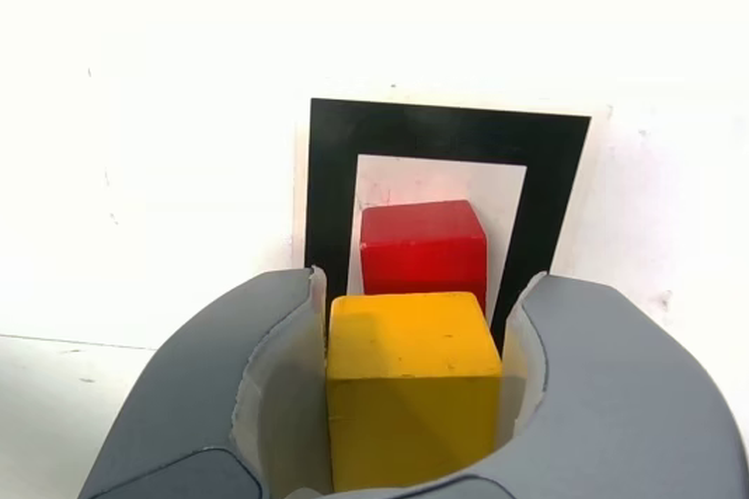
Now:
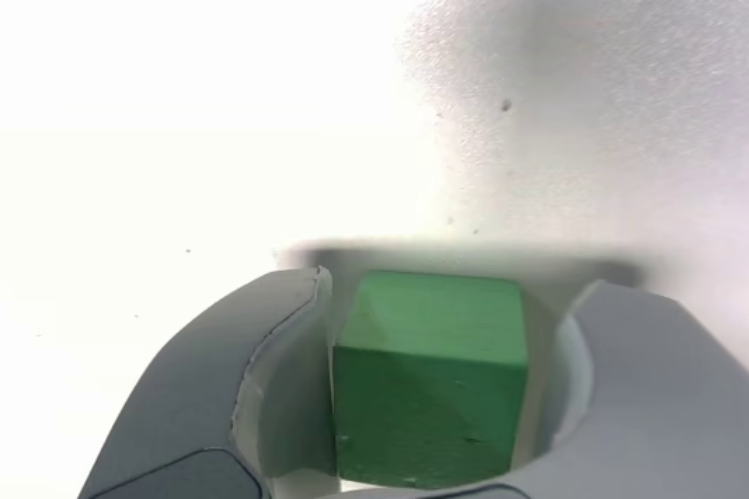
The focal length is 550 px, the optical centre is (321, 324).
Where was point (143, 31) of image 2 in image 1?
out of view
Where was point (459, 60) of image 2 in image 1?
out of view
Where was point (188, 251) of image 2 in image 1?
out of view
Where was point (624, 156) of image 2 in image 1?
out of view
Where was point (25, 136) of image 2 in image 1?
out of view
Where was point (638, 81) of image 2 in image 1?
out of view
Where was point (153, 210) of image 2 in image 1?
out of view
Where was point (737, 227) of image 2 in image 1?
out of view
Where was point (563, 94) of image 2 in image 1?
out of view
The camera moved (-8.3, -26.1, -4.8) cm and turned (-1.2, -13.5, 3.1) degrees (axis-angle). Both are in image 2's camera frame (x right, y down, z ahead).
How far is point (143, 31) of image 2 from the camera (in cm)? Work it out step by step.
In image 1: out of view, so can't triangulate
Depth by eye ≈ 13.0 cm
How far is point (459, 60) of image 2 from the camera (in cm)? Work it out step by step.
In image 1: out of view, so can't triangulate
Depth by eye ≈ 11.7 cm
